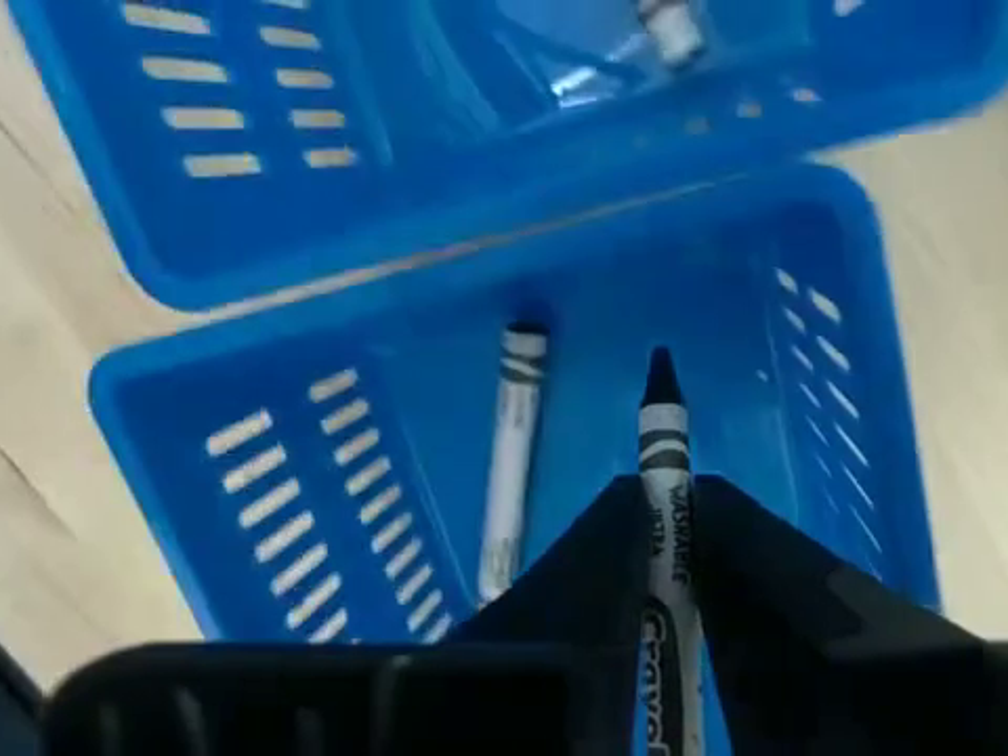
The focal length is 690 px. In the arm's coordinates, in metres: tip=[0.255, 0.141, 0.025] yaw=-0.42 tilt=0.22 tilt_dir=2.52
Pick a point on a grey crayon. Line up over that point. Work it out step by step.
Grey crayon: at (662, 454)
Going straight down, the gripper lands at: (694, 417)
Gap right in the image ≈ -0.001 m
Gap up in the image ≈ 0.009 m (as if seen from straight overhead; perspective puts the point's pixel below the landing spot)
Image right, in the arm's axes = (cos(yaw), sin(yaw)) = (cos(-0.42), sin(-0.42)) = (0.913, -0.408)
Image up, in the arm's axes = (-sin(yaw), cos(yaw)) = (0.408, 0.913)
Move = gap right * image right + gap up * image up = -0.001 * (0.913, -0.408) + 0.009 * (0.408, 0.913) = (0.003, 0.009) m
Goal = tip + move = (0.255, 0.141) + (0.003, 0.009) = (0.258, 0.150) m
Length of the move = sqrt(0.003^2 + 0.009^2) = 0.009 m
Lined up to begin with (within 0.02 m)? 0.009 < 0.02, so yes
